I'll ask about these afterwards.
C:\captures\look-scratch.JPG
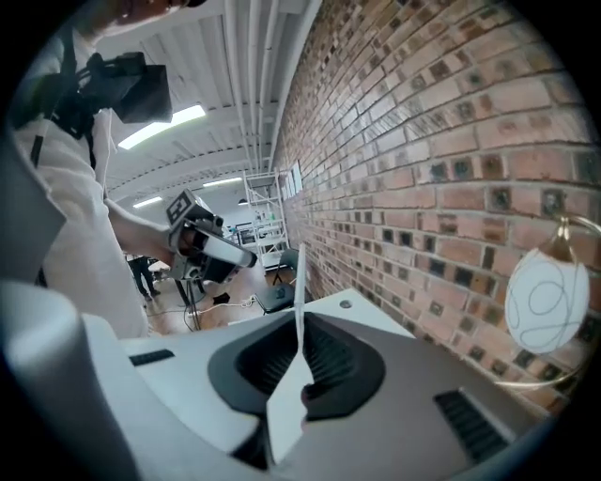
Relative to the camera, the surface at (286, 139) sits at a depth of 1.49 metres.
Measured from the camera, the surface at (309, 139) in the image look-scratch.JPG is 0.90 metres away.
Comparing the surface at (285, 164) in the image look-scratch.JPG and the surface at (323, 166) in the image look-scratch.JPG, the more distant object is the surface at (285, 164) in the image look-scratch.JPG.
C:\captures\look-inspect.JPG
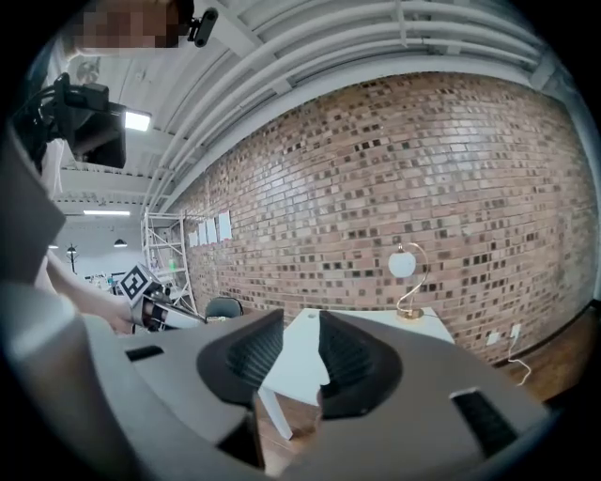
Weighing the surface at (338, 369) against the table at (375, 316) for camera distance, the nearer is the surface at (338, 369).
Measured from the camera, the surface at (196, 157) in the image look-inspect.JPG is 1.71 metres away.
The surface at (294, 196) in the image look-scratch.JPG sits 1.65 metres from the camera.
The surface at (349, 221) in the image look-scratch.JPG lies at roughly 0.68 metres from the camera.
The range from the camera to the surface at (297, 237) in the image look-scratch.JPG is 1.94 metres.
